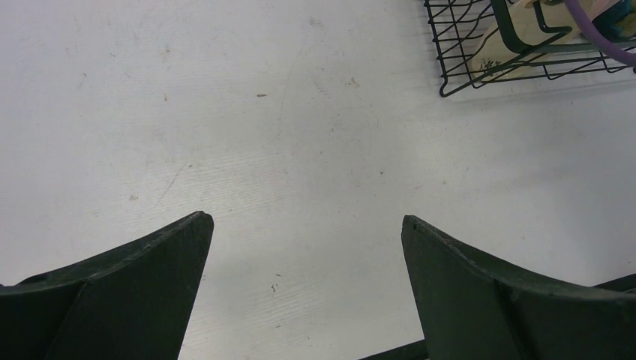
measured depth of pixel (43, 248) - 34.0 centimeters
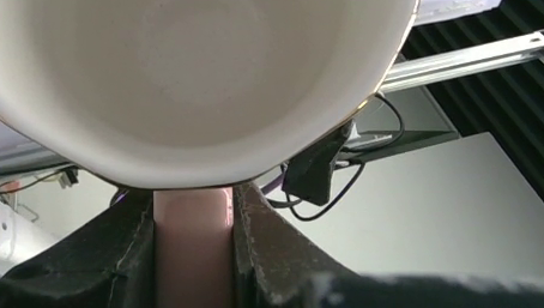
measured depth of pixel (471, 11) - 93.9 centimeters
